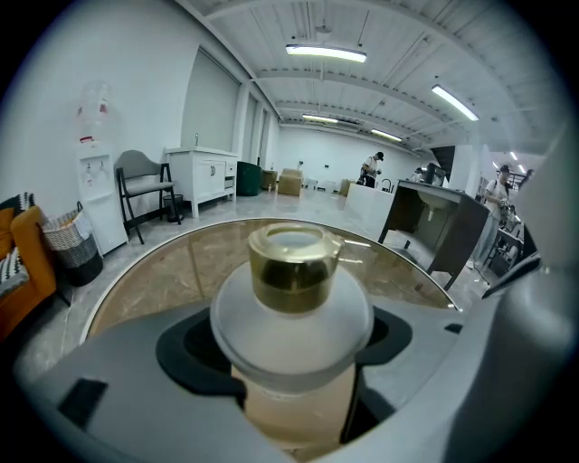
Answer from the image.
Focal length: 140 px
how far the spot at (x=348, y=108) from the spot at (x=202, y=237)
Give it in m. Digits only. 5.300
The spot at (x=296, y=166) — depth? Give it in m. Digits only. 5.579
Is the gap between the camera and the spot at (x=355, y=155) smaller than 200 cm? no
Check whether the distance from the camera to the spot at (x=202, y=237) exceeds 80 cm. no
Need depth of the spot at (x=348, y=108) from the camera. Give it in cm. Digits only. 326.0
